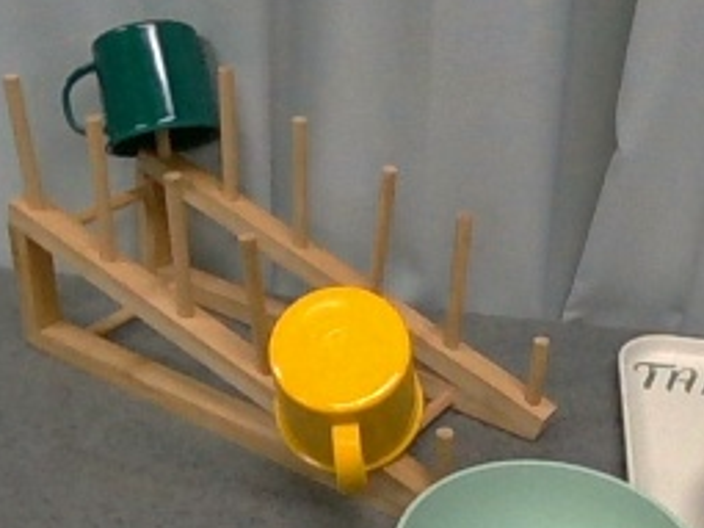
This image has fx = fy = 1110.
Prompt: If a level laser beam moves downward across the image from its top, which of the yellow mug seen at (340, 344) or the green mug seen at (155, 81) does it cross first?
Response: The green mug.

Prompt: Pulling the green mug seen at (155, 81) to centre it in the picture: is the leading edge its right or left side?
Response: Right.

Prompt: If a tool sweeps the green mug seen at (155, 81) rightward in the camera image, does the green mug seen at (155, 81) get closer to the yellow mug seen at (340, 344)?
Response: Yes.

